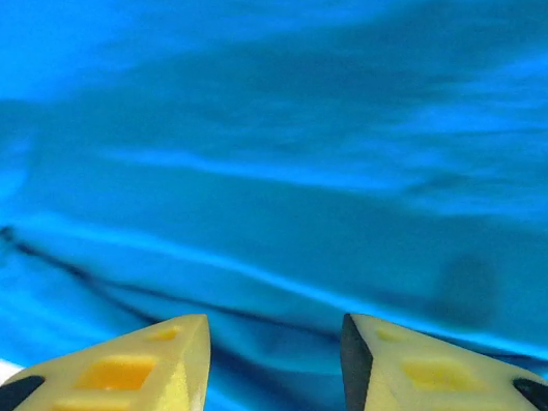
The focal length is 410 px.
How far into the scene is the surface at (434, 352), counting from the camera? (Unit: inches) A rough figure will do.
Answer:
3
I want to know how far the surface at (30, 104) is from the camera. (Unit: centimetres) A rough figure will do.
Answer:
14
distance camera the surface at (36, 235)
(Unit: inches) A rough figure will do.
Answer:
7
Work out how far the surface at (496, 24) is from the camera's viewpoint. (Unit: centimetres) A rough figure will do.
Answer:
9
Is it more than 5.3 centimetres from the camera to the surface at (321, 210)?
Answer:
Yes.
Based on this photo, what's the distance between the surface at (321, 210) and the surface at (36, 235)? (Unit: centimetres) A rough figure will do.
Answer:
13
